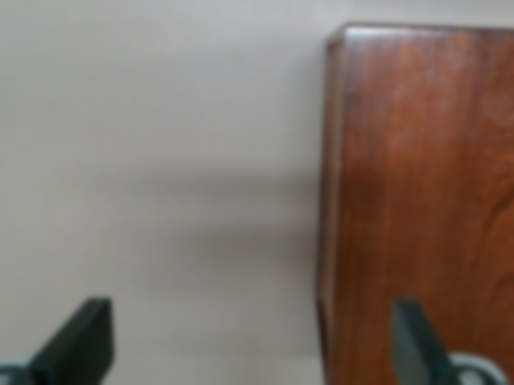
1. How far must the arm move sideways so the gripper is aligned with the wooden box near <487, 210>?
Right by 17.8 centimeters.
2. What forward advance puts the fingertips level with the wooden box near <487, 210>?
22.2 centimeters.
